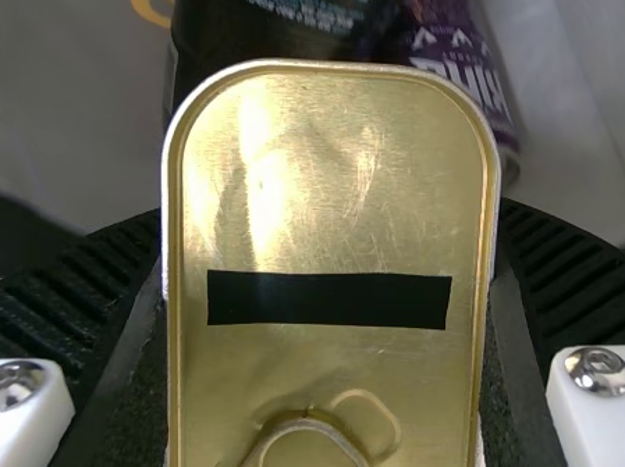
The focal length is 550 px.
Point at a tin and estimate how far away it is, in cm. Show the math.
Position in the image: (329, 209)
Edge pixels: (164, 284), (487, 284)
Size in the image = 487 − 164 = 323 px
Physical size ≈ 5.5 cm
Depth = focal length × physical size ÷ size in the image = 550 × 5.5 ÷ 323 = 9.4 cm
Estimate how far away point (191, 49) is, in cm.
16.5
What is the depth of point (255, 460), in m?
0.094
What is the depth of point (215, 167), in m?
0.092
